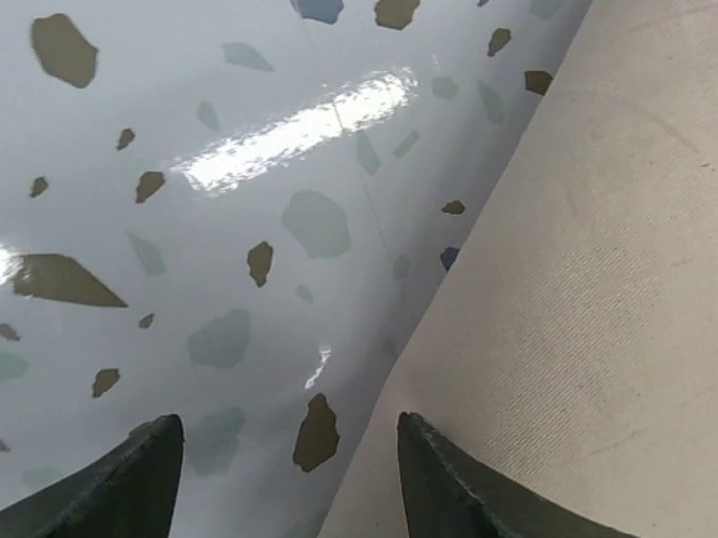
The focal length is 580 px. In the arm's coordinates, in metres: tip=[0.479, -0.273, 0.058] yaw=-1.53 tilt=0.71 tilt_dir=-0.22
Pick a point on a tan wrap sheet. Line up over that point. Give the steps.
Tan wrap sheet: at (597, 346)
Going straight down, the gripper lands at: (270, 385)
Offset right in the image ≈ 0.068 m
Offset up in the image ≈ 0.022 m
Image right, in the arm's axes = (cos(yaw), sin(yaw)) = (cos(-1.53), sin(-1.53)) = (0.041, -0.999)
Image up, in the arm's axes = (-sin(yaw), cos(yaw)) = (0.999, 0.041)
Move = offset right × image right + offset up × image up = 0.068 × (0.041, -0.999) + 0.022 × (0.999, 0.041) = (0.025, -0.067) m
Target = tip + move = (0.479, -0.273) + (0.025, -0.067) = (0.504, -0.340) m
Distance to move = √(0.025² + (-0.067)²) = 0.072 m
Lined up to begin with (within 0.02 m)? 0.072 ≥ 0.02, so no
